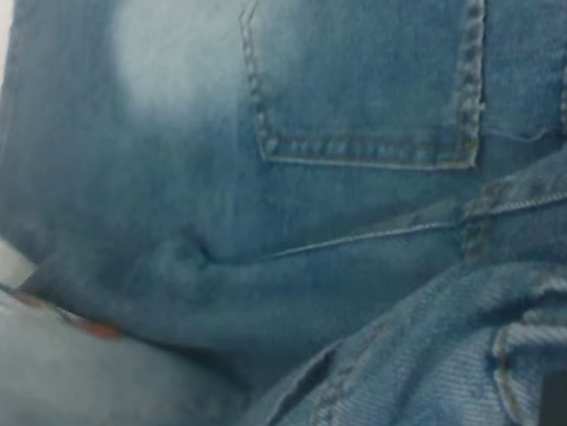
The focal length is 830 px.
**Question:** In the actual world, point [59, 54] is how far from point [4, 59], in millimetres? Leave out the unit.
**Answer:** 67

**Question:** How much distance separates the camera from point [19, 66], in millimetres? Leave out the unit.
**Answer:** 548

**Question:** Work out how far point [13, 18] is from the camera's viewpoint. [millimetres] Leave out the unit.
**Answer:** 556

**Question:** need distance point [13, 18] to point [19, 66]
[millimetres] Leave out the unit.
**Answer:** 35

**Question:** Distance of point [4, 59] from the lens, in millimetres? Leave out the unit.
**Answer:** 562

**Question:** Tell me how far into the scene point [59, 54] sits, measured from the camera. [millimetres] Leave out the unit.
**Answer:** 516

